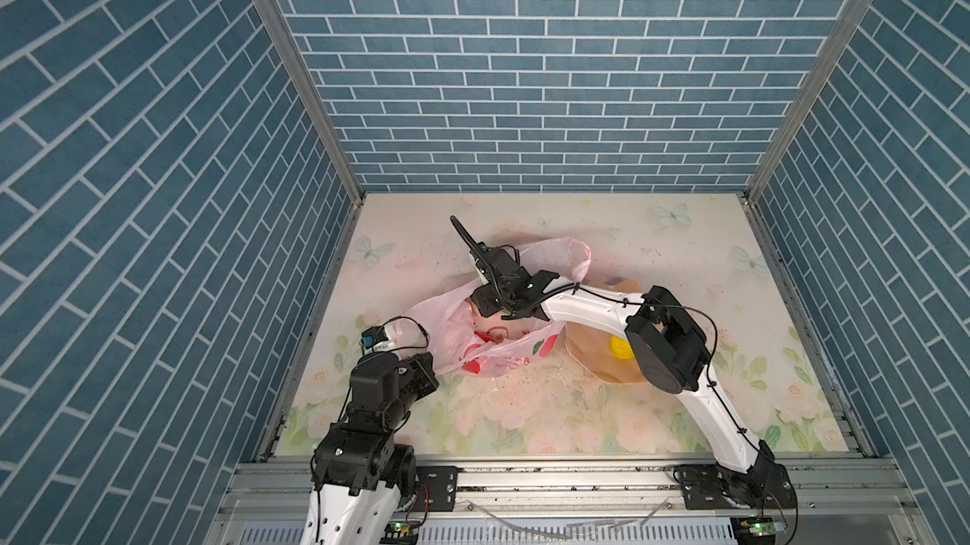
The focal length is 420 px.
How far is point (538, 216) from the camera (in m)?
1.18
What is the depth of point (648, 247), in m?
1.11
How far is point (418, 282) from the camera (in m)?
1.05
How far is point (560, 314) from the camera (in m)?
0.68
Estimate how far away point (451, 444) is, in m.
0.80
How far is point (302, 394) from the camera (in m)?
0.87
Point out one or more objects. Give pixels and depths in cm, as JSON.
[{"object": "aluminium base rail", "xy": [267, 489], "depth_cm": 76.3}]
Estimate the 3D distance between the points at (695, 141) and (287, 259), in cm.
105.5
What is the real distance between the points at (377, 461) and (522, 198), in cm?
81.4
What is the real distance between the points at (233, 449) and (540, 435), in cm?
56.7
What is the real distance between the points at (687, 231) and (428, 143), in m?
0.76
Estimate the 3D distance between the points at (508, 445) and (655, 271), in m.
0.55
